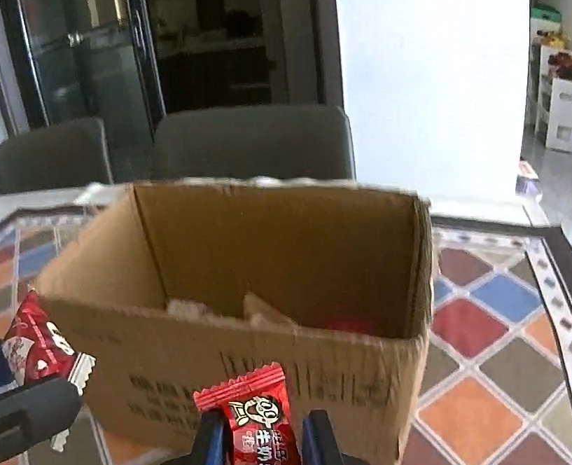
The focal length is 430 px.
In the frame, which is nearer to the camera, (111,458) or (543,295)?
(111,458)

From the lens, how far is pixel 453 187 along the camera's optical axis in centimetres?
140.9

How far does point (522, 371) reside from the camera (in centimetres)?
32.3

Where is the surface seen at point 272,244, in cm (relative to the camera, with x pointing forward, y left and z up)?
(33.5, 1.0, -0.9)

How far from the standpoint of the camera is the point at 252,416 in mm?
108

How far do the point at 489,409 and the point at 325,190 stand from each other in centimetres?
21.3

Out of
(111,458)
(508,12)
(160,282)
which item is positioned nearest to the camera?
(111,458)

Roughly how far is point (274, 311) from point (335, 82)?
3.692ft

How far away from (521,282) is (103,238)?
423mm

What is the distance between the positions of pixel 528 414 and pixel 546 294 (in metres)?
0.176

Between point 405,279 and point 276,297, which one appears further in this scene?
point 276,297

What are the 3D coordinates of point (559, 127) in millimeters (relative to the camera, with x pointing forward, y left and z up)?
(2878, -2158, 929)

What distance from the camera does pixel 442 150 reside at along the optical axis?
1357 mm

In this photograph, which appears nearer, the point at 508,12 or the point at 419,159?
the point at 508,12

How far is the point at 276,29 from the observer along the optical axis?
1.520 metres

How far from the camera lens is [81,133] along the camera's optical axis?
2.991 ft

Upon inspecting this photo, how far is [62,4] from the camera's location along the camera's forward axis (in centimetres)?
149.3

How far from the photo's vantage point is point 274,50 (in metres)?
1.578

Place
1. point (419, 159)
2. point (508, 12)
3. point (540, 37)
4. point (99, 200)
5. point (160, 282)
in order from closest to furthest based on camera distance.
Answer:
point (160, 282) < point (99, 200) < point (508, 12) < point (419, 159) < point (540, 37)

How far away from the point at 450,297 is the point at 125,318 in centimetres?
33.2

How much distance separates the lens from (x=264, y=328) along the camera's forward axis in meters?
0.183

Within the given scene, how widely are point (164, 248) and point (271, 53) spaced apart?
1426 mm

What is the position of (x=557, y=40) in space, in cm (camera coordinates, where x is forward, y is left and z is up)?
(285.2, -225.4, 171.2)
